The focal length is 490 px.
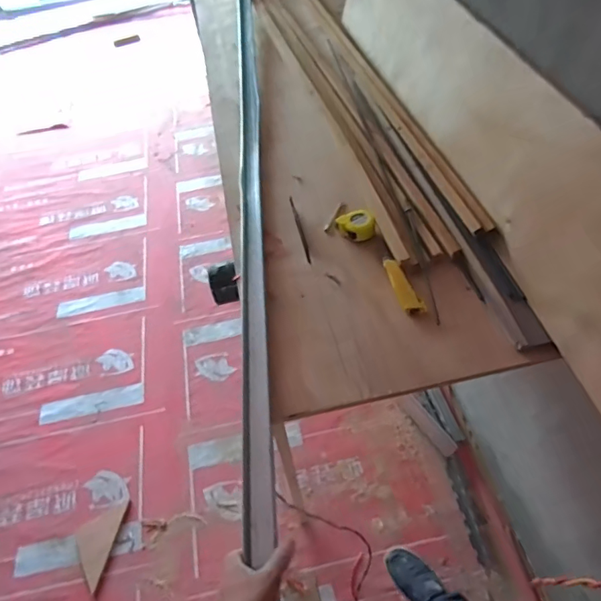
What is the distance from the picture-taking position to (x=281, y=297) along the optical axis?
38.91 inches

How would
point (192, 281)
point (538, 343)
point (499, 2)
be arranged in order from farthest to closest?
point (192, 281)
point (499, 2)
point (538, 343)

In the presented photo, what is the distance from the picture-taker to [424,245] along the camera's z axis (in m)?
1.036

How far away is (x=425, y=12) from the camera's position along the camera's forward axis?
4.162ft

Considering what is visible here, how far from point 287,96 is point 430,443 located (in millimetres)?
1220

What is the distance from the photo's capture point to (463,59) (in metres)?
1.100

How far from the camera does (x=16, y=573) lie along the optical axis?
1533 millimetres

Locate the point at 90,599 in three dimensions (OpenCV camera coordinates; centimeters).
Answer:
(-63.7, 91.0, 148.0)

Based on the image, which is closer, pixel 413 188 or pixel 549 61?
pixel 549 61

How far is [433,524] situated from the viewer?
1.499m

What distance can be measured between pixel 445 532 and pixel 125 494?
1.068 metres

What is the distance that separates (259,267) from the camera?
3.384 feet

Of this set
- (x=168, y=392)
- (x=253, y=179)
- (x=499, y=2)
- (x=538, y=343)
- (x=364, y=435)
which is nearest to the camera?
(x=538, y=343)

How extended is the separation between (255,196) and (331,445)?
3.102ft

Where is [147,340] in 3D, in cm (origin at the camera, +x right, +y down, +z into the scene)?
(-66.0, 17.3, 210.8)

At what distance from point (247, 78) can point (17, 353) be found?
1529 mm

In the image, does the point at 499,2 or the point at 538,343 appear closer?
the point at 538,343

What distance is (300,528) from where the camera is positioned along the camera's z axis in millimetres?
1550

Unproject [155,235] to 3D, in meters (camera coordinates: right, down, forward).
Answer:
(-0.758, -0.338, 2.544)

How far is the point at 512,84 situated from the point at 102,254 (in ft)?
6.951

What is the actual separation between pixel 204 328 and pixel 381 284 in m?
1.253

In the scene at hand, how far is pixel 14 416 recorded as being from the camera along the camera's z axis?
1936 millimetres
